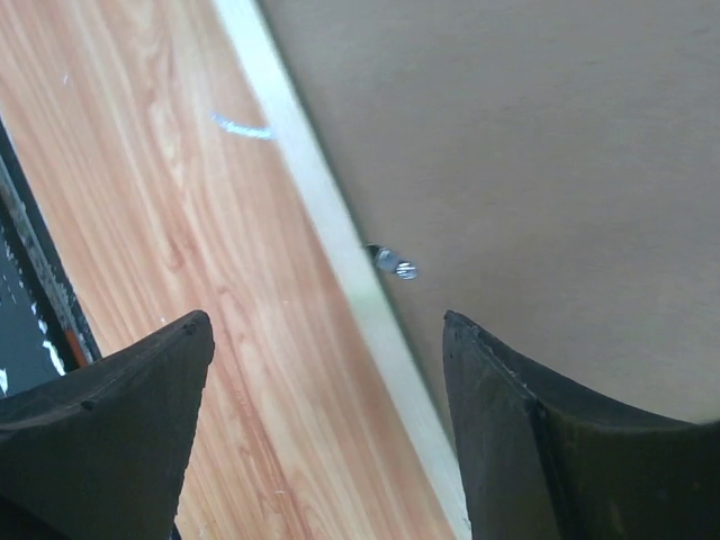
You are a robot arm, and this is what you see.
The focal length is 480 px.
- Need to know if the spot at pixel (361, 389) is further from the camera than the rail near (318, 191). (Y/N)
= Y
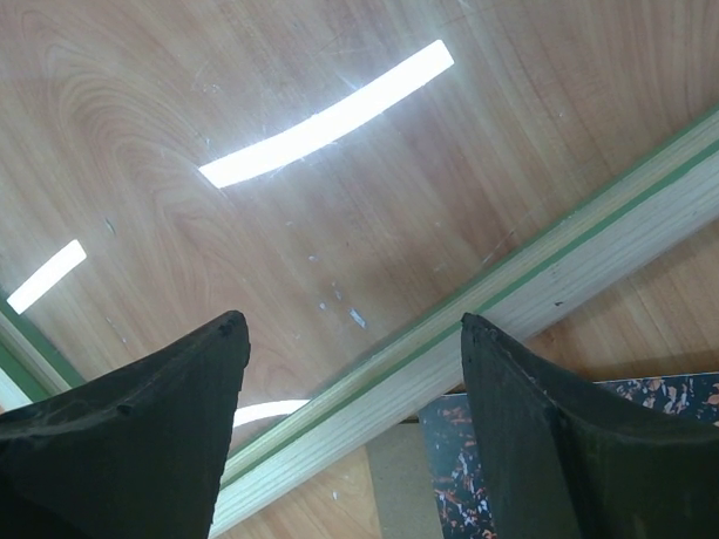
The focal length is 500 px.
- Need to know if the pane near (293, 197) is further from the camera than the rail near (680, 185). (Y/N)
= Y
